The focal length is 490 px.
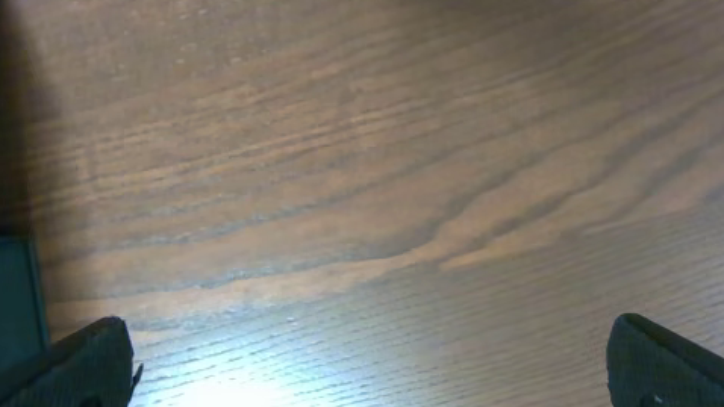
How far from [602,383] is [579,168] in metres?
0.114

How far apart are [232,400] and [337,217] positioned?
0.111 metres

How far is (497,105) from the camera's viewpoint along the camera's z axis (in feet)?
0.847

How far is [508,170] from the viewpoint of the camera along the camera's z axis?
25.9 centimetres

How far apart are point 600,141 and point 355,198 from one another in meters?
0.134

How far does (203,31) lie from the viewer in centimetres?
25.8

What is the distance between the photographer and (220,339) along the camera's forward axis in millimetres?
263

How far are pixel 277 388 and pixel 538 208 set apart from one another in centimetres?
16.7

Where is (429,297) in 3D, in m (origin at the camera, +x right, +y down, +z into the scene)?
(0.035, 0.049, 0.262)

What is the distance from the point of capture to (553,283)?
0.856ft

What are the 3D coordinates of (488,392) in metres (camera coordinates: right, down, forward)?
(0.066, 0.099, 0.263)

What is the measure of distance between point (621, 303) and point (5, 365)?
30.9 cm

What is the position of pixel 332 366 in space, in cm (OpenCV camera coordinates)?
(-1.5, 8.5, 26.3)

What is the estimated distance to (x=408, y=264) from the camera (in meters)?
0.261

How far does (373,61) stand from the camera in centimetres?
25.8

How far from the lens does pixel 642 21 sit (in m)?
0.256

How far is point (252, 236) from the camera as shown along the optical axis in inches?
10.29

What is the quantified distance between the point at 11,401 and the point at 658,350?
0.096 m
